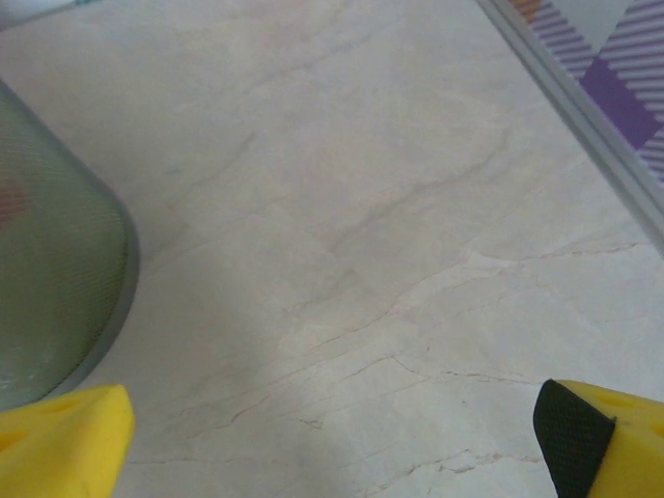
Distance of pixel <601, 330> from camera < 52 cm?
yes
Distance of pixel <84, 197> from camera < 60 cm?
yes
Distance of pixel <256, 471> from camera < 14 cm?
no
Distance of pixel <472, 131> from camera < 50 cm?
yes
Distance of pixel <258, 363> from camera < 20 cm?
no
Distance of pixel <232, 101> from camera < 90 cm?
yes
